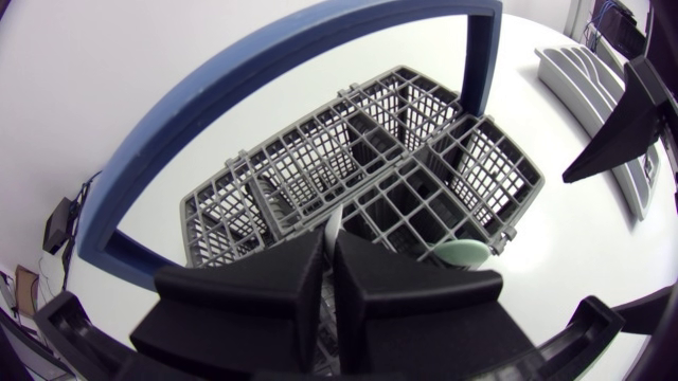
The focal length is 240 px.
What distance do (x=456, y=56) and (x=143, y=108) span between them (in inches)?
25.82

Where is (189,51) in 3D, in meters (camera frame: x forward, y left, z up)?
(0.372, 0.276, 0.240)

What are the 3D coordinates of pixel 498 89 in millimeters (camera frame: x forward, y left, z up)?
(302, -275, 135)

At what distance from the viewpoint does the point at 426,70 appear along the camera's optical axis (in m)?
0.35

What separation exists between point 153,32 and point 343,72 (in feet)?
1.24

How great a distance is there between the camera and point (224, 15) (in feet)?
1.14

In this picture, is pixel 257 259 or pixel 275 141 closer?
pixel 257 259

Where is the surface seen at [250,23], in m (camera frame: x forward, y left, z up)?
(0.385, 0.153, 0.290)

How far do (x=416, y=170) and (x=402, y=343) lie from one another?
0.350 ft

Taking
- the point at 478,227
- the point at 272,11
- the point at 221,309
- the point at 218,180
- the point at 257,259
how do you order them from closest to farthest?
the point at 221,309 < the point at 257,259 < the point at 478,227 < the point at 218,180 < the point at 272,11

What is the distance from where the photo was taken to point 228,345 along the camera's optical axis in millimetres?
32

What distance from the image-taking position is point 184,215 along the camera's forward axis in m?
0.15

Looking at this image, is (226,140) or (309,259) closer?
(309,259)

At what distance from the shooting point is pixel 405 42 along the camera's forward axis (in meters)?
0.41

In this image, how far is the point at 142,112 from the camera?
41.4 centimetres

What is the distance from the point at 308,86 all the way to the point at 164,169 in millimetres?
300

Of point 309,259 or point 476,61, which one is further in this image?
point 476,61

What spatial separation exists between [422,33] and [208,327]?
551 mm

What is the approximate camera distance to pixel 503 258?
18.7 cm

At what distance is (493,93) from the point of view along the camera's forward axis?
0.30m

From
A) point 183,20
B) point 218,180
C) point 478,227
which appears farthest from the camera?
point 183,20

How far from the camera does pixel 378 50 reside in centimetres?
40.7

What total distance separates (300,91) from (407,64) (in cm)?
19.1
